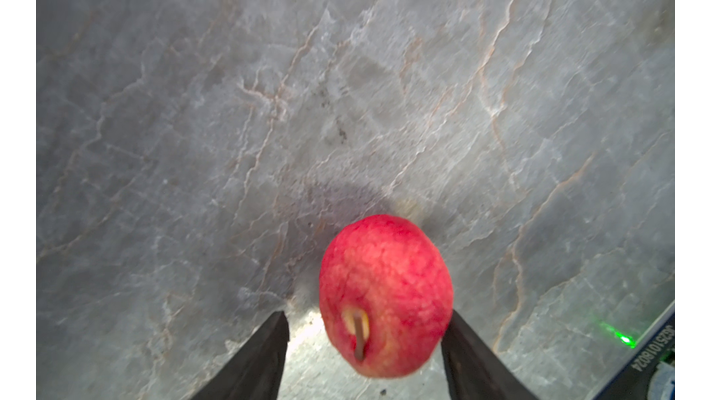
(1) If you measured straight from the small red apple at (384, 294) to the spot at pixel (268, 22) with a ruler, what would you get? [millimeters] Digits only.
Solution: 113
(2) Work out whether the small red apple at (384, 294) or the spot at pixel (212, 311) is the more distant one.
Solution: spot at pixel (212, 311)
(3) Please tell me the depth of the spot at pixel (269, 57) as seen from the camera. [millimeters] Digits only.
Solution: 98
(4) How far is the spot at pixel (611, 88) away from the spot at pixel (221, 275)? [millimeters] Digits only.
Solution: 242
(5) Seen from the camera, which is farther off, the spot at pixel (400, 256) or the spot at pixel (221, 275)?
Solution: spot at pixel (221, 275)
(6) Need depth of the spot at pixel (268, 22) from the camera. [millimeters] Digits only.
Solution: 96
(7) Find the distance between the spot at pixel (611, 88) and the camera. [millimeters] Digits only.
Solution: 138
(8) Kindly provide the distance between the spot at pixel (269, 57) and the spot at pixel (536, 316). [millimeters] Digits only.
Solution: 206
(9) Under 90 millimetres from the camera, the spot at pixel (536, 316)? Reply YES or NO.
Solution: NO
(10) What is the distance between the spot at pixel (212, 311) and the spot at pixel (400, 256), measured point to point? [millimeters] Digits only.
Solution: 92
